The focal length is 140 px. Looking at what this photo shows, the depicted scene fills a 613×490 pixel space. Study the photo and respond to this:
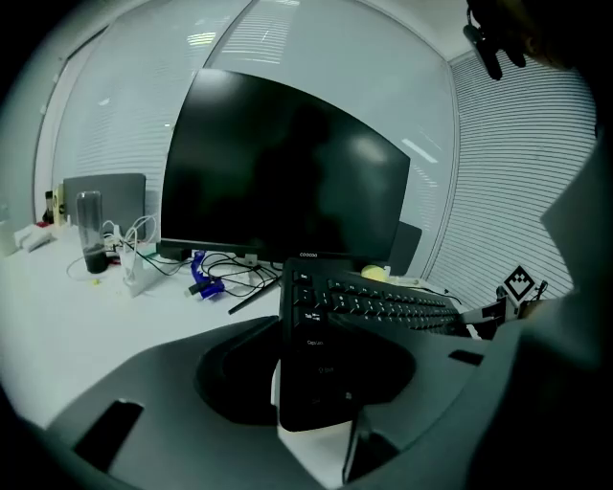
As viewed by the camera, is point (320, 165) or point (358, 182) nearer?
point (320, 165)

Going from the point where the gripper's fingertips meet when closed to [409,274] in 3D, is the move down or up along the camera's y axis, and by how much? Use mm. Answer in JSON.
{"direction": "down", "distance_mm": 114}

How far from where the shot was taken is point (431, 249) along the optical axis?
683mm

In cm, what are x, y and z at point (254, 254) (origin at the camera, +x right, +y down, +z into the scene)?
(-10.4, 2.0, 28.3)

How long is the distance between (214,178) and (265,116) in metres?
0.152

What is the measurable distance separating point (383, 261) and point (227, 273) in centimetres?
46.5

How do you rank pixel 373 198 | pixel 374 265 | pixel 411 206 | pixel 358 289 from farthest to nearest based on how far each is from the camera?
1. pixel 411 206
2. pixel 374 265
3. pixel 373 198
4. pixel 358 289

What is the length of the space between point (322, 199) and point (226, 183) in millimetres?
194

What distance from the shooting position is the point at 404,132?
464 mm

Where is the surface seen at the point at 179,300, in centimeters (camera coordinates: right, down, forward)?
(-24.9, 11.3, 22.2)

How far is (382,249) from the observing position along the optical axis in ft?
1.421

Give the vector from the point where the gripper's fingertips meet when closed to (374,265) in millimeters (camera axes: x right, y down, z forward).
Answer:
(250, 27, 403)

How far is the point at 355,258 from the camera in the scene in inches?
15.53

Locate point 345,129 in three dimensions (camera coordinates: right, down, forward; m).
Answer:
(0.092, -0.266, 0.277)

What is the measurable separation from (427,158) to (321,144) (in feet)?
2.131

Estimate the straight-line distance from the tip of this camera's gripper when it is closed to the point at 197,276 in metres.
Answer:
0.287

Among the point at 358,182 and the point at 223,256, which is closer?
the point at 358,182

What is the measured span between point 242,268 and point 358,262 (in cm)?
40.9

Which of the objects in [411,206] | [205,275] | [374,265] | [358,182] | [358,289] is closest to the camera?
[358,289]

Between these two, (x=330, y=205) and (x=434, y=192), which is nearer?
(x=330, y=205)

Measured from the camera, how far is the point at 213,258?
13.15 inches

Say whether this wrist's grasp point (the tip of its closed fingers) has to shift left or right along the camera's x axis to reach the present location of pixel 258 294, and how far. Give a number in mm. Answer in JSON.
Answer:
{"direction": "left", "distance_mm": 114}

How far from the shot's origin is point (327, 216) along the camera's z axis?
32.3 centimetres

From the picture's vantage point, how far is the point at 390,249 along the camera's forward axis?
0.450 metres

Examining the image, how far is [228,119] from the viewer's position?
0.191 meters

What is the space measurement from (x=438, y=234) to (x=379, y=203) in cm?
62.0

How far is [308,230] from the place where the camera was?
12.38 inches
